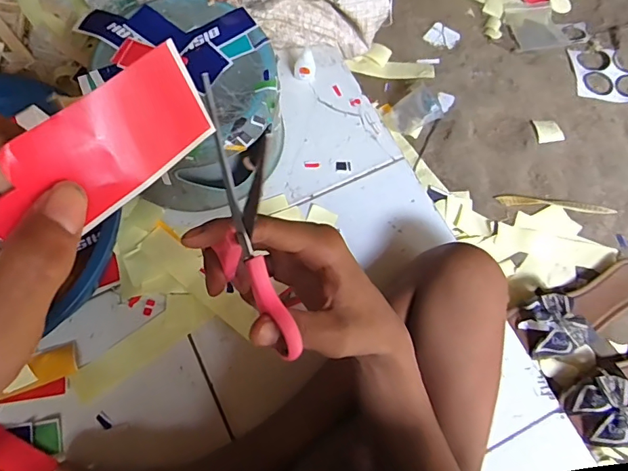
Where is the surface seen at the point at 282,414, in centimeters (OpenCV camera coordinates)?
(-4.2, 23.0, 60.6)

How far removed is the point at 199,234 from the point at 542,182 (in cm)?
75.2

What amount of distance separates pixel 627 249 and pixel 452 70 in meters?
0.435

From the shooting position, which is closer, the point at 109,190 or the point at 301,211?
the point at 109,190

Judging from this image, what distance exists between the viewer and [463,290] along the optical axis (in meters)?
0.555

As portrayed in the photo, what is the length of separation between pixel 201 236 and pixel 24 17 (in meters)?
0.692

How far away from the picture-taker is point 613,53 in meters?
0.950

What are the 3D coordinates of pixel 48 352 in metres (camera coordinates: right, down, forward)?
(-0.346, 0.152, 0.588)

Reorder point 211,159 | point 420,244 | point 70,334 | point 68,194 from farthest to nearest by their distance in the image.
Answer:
point 420,244
point 70,334
point 211,159
point 68,194

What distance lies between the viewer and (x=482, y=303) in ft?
1.819

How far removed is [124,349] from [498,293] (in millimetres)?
474

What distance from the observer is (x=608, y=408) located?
0.681 metres

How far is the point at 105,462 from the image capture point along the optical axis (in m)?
0.560

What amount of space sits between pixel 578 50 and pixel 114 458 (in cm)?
108.5

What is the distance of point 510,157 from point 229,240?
0.732 meters

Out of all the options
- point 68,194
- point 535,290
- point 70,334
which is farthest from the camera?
point 535,290

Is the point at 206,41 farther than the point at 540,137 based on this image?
No

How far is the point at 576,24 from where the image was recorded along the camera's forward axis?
3.317ft

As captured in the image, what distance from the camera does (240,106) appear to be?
536 millimetres

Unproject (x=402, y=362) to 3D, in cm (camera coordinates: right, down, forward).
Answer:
(6.3, 9.1, 34.1)

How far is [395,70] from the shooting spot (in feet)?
2.971

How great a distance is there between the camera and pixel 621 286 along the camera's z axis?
2.428ft
